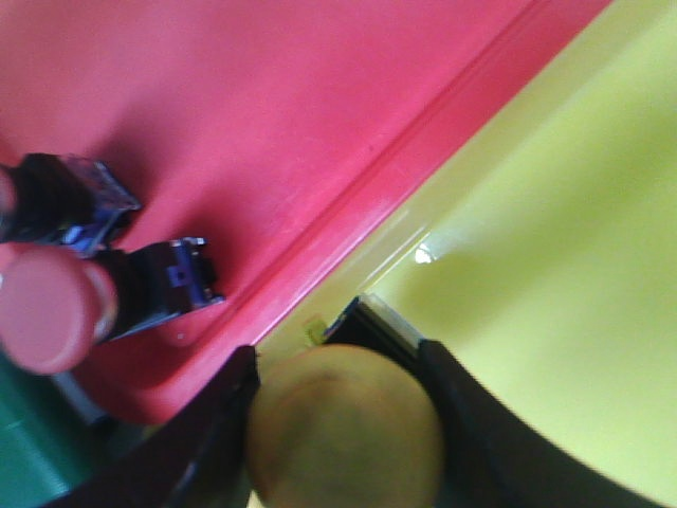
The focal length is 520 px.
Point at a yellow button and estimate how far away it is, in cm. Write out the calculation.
Pixel: (344, 429)
Opposite edges: (249, 426), (440, 426)
Size in the image = 440 - 249 = 191 px
Physical size ≈ 3.4 cm
Distance from the camera = focal length × physical size / size in the image = 520 × 3.4 / 191 = 9.3 cm
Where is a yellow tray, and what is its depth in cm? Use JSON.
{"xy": [550, 266], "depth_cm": 19.1}
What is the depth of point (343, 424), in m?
0.09
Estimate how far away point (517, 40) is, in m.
0.17
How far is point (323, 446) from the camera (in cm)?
8.9
